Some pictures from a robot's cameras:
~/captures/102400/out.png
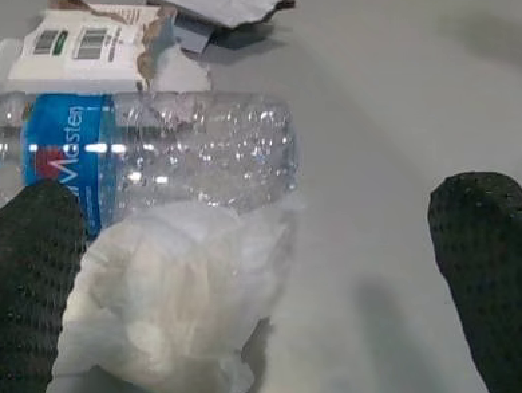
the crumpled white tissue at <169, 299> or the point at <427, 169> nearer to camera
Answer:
The crumpled white tissue at <169, 299>
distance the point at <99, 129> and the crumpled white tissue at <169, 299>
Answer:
6.4 cm
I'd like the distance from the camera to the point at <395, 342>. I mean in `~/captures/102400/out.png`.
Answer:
17.9 cm
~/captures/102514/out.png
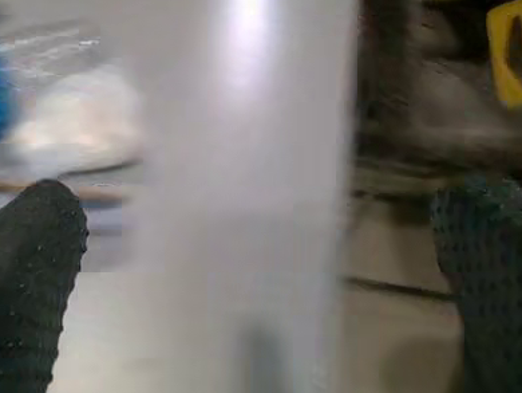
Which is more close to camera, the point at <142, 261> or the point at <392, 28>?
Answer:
The point at <142, 261>
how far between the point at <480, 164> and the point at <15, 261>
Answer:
105.5 cm
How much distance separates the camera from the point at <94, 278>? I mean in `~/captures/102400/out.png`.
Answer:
15.0 cm
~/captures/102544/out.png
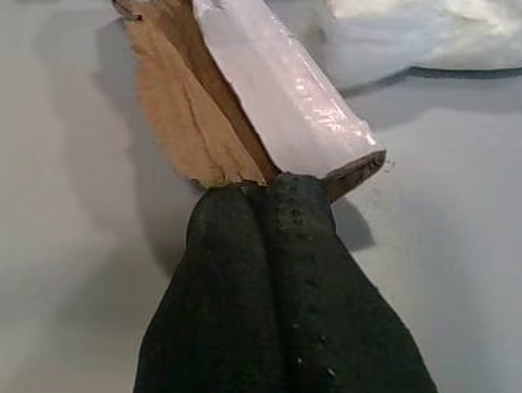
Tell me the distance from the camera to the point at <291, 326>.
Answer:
6.4 cm
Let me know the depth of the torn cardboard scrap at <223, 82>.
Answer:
12.2 cm
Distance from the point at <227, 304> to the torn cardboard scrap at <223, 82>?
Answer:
6.9 cm
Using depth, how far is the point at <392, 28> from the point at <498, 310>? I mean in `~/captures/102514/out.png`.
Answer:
89.9 cm
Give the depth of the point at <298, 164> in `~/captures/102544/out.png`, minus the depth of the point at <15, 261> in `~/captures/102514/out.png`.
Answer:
3.8 cm
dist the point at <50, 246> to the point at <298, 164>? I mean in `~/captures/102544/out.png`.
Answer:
5.1 cm
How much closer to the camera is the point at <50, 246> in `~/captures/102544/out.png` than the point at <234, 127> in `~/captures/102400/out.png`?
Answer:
9.0 cm
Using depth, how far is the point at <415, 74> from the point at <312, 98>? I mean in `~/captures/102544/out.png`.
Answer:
3.3 cm
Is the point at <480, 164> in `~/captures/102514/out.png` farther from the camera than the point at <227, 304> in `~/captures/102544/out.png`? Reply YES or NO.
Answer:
YES
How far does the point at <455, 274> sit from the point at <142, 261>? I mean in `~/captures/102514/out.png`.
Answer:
15.7 cm
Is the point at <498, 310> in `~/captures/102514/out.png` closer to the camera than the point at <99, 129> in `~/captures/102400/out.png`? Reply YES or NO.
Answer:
YES
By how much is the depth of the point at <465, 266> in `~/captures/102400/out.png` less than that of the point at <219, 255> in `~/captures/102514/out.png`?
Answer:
14.7 cm
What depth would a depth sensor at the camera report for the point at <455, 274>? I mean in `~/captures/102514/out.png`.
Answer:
9.5 cm
